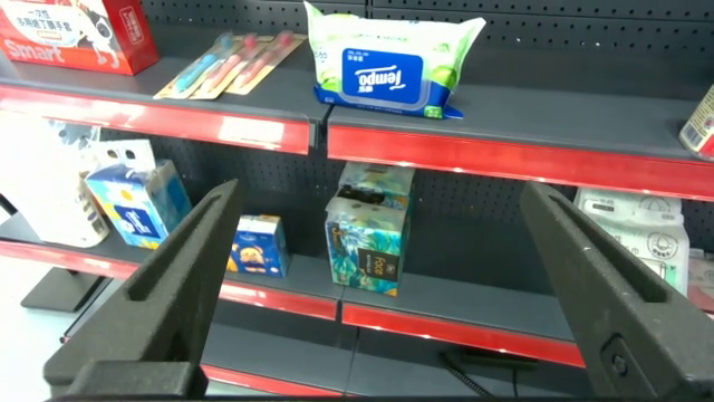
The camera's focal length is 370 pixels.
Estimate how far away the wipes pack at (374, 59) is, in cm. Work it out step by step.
Actual span ~ 17.0 cm
Edges: (313, 54), (461, 68)
Span in the image = sqrt((461 - 313)**2 + (68 - 54)**2) = 149 px
Distance from the camera = focal length * actual span / span in the image = 370 * 17.0 / 149 = 42.2 cm
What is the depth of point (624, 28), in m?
0.578
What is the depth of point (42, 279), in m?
1.357
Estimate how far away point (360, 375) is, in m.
0.976
